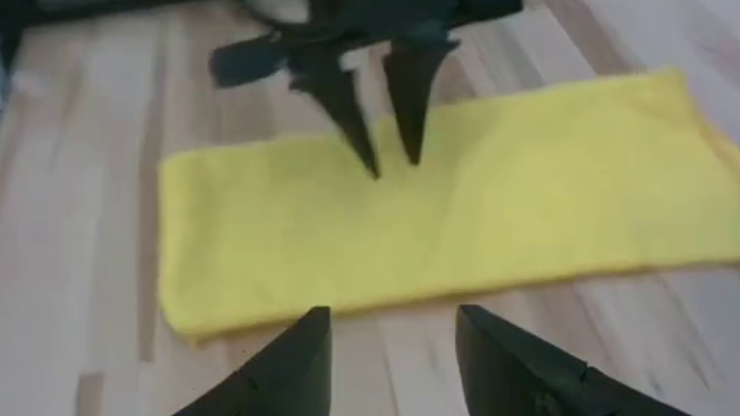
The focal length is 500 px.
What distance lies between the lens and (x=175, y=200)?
347mm

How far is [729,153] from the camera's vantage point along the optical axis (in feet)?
1.203

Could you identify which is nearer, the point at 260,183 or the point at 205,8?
the point at 260,183

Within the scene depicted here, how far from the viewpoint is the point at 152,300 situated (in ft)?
0.996

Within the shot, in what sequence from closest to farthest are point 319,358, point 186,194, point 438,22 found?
point 319,358, point 438,22, point 186,194

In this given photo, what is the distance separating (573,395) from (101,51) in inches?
19.42

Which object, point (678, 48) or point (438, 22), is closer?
point (438, 22)

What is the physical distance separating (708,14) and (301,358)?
1.722 ft

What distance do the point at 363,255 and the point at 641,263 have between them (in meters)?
0.172

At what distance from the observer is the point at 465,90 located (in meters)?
0.409

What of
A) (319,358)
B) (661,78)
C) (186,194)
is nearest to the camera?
(319,358)

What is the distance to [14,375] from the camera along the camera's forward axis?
276 mm

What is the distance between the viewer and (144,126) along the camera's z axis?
39.1cm

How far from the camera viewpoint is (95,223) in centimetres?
33.7

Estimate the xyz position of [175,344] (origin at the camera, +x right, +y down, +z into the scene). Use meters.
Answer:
(-0.115, 0.080, 0.287)

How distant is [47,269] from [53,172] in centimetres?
8.6

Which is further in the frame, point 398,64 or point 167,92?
point 167,92

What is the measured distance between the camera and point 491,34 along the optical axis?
450 millimetres

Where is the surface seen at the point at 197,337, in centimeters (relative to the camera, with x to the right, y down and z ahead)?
(-10.2, 7.7, 28.9)

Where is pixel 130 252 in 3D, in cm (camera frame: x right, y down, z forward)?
(-15.9, 3.0, 32.4)

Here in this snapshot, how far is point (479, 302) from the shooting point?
30.3 centimetres

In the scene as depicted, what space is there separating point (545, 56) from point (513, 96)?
0.059 m

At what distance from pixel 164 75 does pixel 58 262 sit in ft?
0.608
